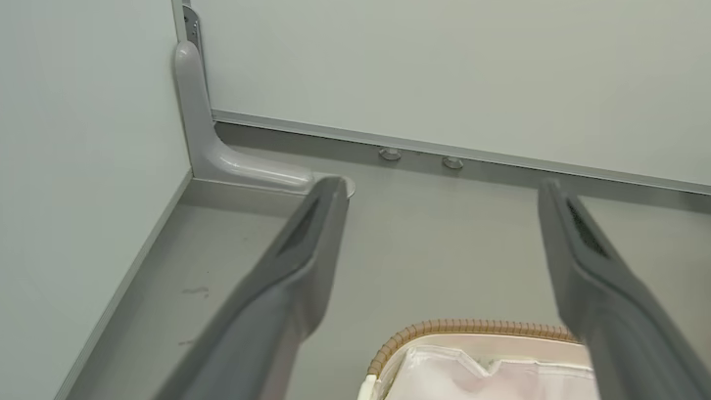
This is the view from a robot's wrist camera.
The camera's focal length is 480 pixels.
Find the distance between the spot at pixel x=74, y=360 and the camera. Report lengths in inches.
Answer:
18.0 inches
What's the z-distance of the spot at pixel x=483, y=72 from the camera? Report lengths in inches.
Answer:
25.4 inches
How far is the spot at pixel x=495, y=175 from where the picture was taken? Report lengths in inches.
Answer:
32.6 inches
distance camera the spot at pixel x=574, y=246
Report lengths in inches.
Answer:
3.2 inches
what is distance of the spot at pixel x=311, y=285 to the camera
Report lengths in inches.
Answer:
3.5 inches
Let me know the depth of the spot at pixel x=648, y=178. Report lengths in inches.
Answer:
29.1 inches
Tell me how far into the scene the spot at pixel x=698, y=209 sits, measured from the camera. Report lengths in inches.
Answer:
31.6 inches
